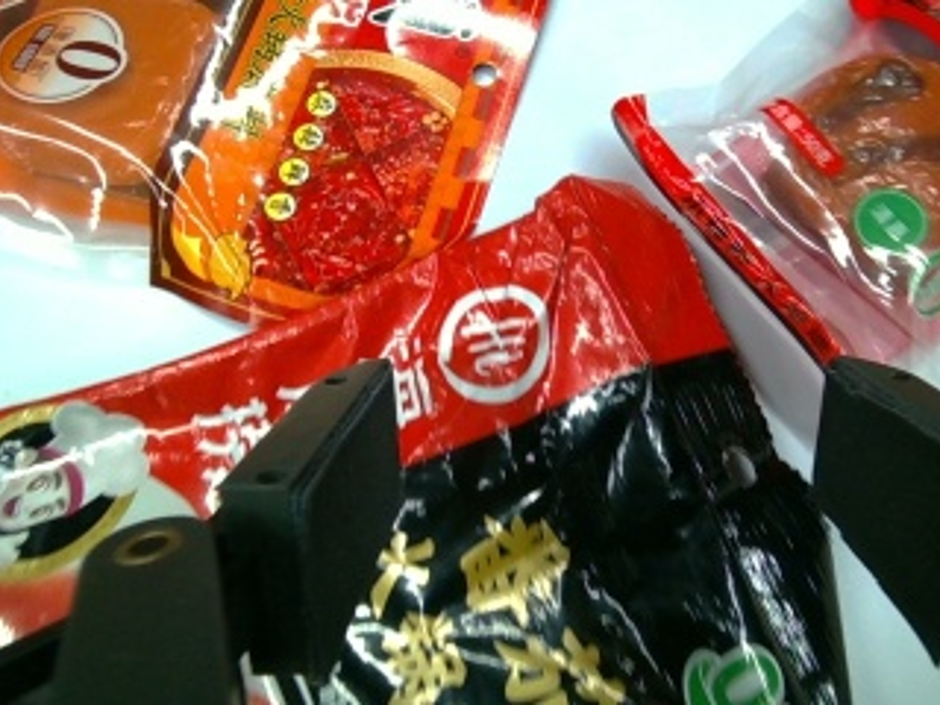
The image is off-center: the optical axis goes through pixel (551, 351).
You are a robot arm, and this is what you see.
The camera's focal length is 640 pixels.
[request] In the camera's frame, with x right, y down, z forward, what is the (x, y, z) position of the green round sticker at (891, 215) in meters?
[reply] [0.083, -0.033, 0.155]
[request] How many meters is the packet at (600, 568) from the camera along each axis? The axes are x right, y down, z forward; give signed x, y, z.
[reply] [0.010, 0.044, 0.130]
